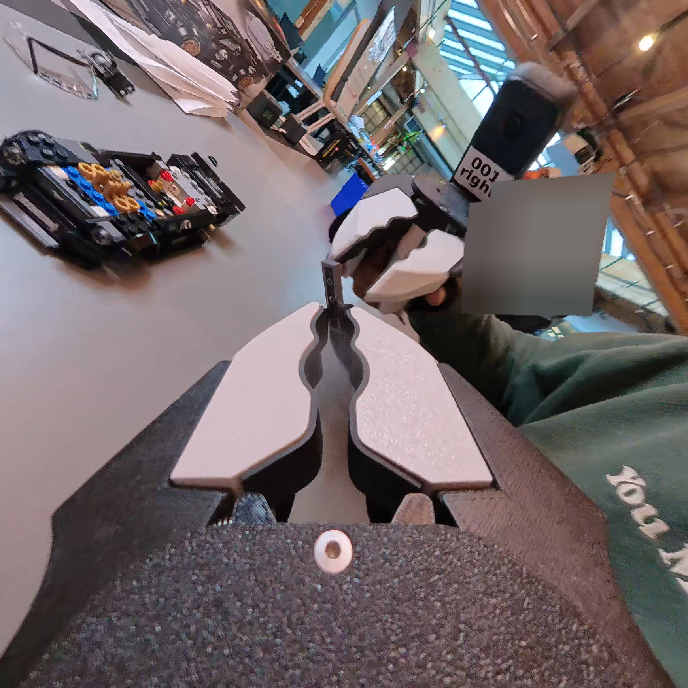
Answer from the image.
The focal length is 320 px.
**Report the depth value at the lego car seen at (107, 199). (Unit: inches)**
Estimated at 6.9 inches.

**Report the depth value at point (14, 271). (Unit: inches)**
Estimated at 5.5 inches.

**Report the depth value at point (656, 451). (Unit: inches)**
Estimated at 8.9 inches.

